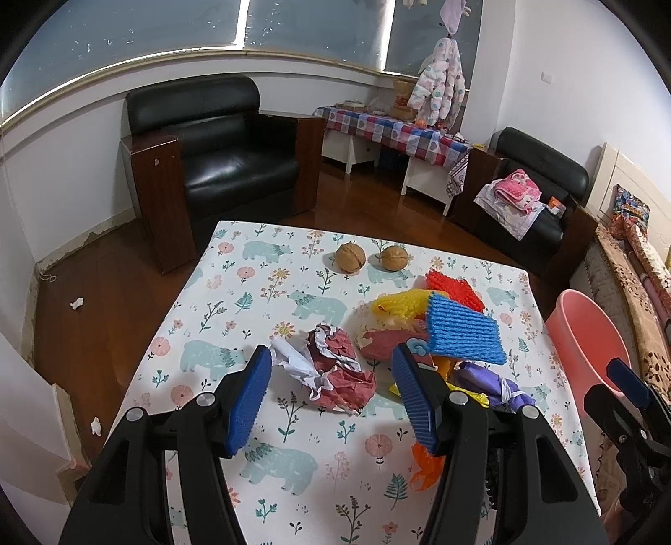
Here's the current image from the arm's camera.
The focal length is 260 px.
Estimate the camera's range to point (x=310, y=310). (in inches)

10.8 inches

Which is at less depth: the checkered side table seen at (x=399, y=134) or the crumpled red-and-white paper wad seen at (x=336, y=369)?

the crumpled red-and-white paper wad

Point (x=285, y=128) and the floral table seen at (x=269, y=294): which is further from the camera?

point (x=285, y=128)

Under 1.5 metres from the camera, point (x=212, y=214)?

yep

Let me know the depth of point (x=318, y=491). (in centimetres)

14.4 centimetres

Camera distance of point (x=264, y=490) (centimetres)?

14.0 centimetres

